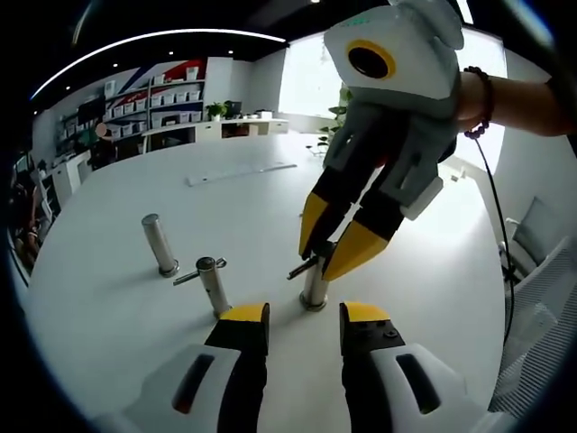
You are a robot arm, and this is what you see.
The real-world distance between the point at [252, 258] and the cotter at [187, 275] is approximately 10.4 centimetres.
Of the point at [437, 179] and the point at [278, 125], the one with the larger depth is the point at [278, 125].
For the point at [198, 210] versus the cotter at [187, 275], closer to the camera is the cotter at [187, 275].
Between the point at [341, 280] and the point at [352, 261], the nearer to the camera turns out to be the point at [352, 261].
